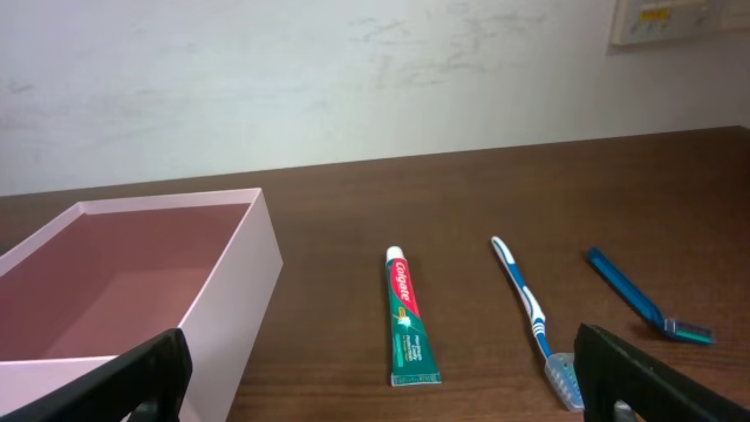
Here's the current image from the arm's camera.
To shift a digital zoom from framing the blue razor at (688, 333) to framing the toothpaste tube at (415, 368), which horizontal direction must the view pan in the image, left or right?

Left.

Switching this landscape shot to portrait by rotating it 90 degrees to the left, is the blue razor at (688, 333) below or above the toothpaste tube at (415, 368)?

Above.

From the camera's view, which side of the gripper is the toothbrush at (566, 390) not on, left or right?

Left.

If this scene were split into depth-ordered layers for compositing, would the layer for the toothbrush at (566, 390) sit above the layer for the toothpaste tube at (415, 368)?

Yes.

